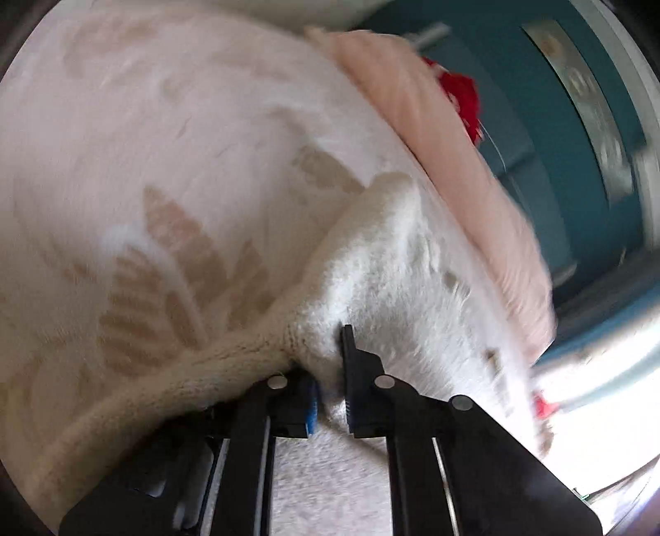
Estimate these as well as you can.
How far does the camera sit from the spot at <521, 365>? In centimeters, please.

80.8

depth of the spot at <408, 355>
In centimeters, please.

18.2

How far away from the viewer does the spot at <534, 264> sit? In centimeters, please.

101.8

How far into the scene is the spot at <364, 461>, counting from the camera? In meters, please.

0.112

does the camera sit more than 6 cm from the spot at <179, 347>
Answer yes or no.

yes

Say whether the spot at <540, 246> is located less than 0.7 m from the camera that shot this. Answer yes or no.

no

